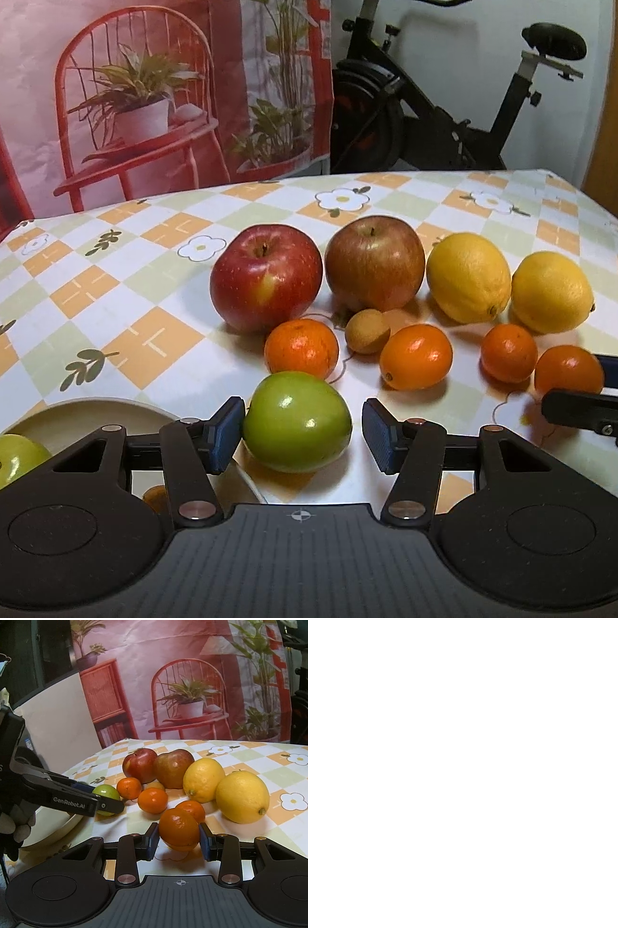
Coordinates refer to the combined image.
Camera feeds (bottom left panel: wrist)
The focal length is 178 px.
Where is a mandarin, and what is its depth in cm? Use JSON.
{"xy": [179, 829], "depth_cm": 12.7}
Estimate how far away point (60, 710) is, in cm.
96.6
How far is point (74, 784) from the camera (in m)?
0.230
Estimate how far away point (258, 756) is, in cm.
32.9
